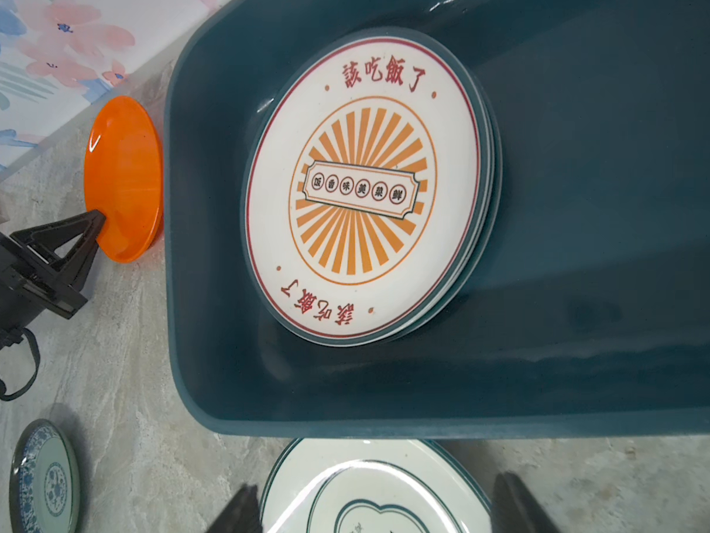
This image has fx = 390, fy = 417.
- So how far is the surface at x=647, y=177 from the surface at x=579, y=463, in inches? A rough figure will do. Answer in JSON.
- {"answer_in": 5}
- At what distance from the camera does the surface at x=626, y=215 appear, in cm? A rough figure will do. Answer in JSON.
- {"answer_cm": 19}
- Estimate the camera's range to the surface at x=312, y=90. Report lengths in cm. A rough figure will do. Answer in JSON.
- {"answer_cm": 28}
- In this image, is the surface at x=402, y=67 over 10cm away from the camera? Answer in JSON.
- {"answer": true}
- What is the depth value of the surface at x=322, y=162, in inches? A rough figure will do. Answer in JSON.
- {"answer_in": 11}
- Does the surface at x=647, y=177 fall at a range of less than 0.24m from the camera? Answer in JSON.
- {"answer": true}
